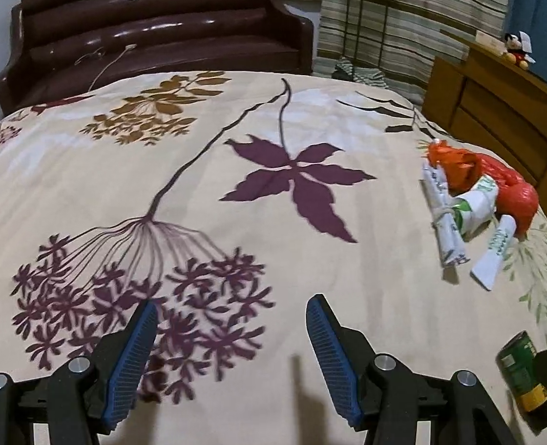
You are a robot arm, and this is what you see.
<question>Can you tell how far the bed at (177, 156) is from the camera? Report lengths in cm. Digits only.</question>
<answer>25.2</answer>
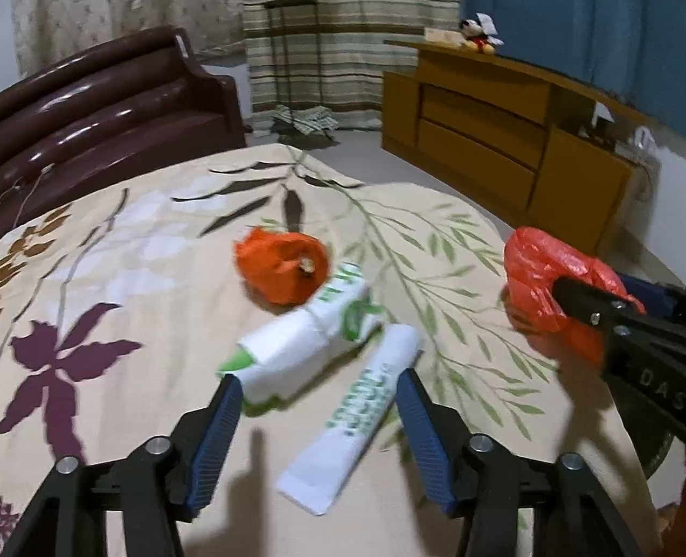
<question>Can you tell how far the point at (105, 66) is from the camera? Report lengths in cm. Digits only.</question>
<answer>130.4</answer>
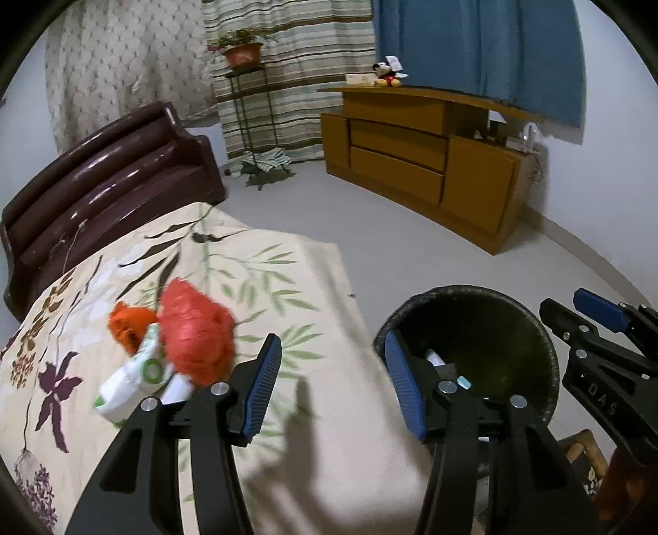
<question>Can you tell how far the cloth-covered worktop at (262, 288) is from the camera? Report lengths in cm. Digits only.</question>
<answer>20.1</answer>
